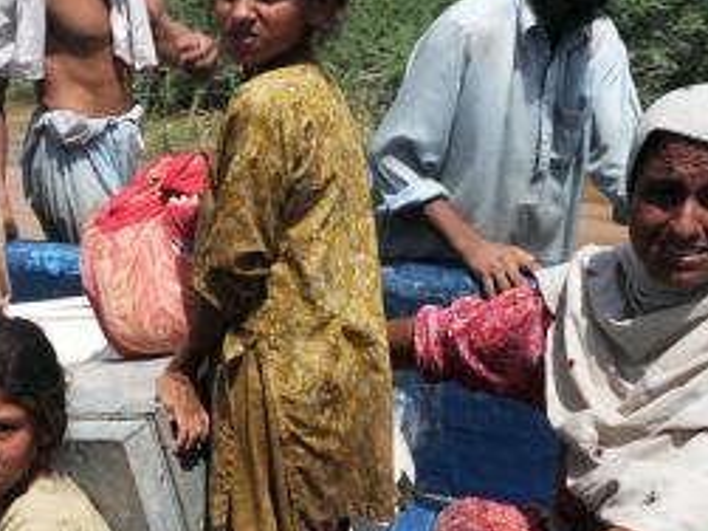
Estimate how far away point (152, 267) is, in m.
2.955
